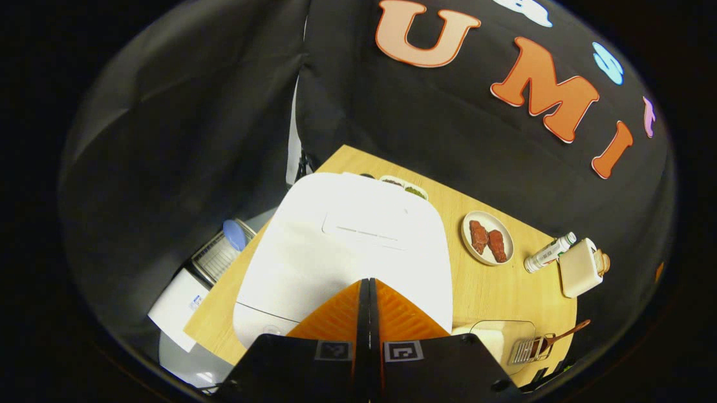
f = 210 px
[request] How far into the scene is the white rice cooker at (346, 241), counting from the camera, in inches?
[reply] About 8.4 inches
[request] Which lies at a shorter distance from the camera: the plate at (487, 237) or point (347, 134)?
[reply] The plate at (487, 237)
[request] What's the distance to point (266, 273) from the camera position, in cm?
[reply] About 16.4 centimeters
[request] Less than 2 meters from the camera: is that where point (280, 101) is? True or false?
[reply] True
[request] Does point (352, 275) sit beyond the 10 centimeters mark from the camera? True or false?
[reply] True
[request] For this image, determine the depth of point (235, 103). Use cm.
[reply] About 53.1 centimeters
